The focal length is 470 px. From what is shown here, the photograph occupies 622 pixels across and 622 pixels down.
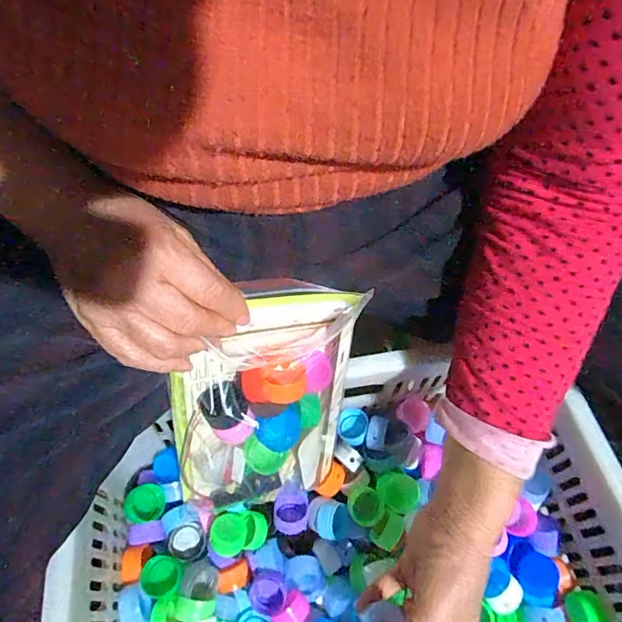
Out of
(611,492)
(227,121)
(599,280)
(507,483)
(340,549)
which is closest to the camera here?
(227,121)

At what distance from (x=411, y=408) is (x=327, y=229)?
233 millimetres

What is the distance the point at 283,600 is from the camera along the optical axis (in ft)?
1.353

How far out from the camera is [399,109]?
20.6cm

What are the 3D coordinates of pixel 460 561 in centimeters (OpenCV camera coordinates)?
(9.8, 16.5, 31.1)

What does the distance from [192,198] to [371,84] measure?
0.397 ft

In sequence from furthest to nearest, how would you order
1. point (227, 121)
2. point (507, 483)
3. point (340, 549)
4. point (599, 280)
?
1. point (340, 549)
2. point (507, 483)
3. point (599, 280)
4. point (227, 121)

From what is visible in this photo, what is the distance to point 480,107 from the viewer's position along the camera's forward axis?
0.688 feet

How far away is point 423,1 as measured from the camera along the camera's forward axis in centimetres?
17.3

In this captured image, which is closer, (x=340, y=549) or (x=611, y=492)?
(x=611, y=492)

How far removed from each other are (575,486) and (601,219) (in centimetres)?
24.3

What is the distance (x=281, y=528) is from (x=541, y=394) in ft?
0.859

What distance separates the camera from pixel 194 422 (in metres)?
0.366

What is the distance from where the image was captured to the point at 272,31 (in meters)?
0.185

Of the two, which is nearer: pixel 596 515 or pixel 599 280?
pixel 599 280

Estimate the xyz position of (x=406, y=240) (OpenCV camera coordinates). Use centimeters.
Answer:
(7.0, -5.2, 34.4)

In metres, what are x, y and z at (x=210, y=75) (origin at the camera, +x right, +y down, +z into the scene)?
(-0.041, -0.096, 0.194)

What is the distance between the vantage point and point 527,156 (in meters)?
0.276

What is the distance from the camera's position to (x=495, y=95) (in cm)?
20.7

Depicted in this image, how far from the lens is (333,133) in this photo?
0.705 feet

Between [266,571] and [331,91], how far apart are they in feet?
1.303

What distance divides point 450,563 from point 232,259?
0.814 feet

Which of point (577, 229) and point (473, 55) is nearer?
point (473, 55)
